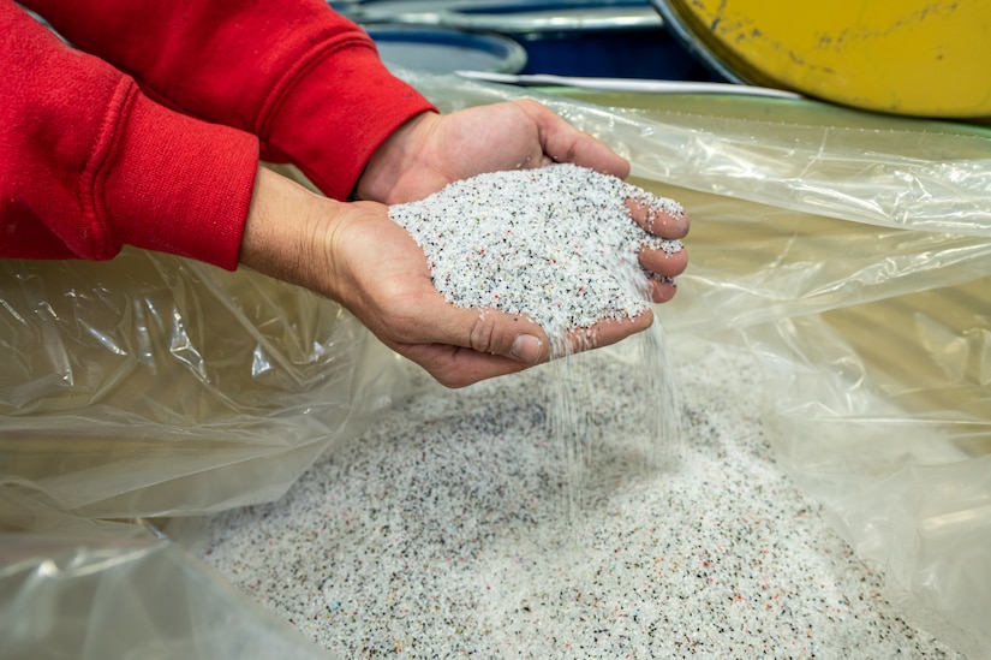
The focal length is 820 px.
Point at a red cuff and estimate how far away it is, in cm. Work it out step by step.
Location: (172, 182)
Edge pixels: (100, 138), (244, 223)
Apparent size = sqrt((244 - 100)^2 + (223 - 138)^2) = 167 px
Actual size: about 7.5 cm
Distance from the camera = focal length * actual size / apparent size = 820 * 7.5 / 167 = 36.8 cm
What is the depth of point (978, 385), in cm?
45.4
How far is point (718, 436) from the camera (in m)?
0.49
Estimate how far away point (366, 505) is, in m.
0.46
